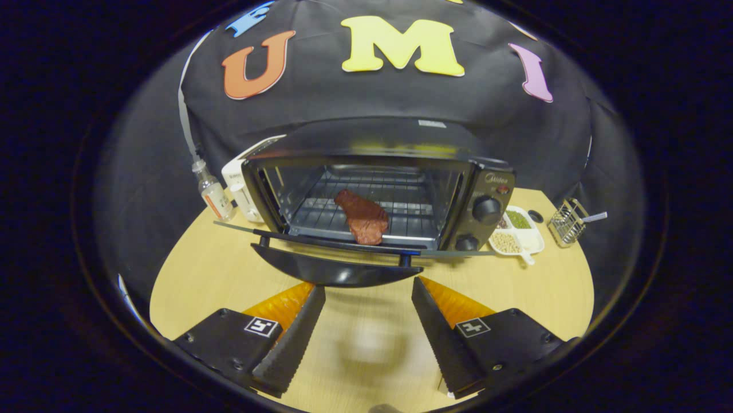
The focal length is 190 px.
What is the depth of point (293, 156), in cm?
18.4
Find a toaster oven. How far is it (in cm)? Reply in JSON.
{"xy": [413, 164], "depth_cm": 17.2}
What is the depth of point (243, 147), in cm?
50.2
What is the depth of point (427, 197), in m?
0.349
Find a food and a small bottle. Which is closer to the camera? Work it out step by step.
Food: at (367, 218), depth ≈ 27.6 cm
Small bottle: at (215, 194), depth ≈ 32.3 cm
Compare the depths: 27.6 < 32.3
Closer to the camera: food
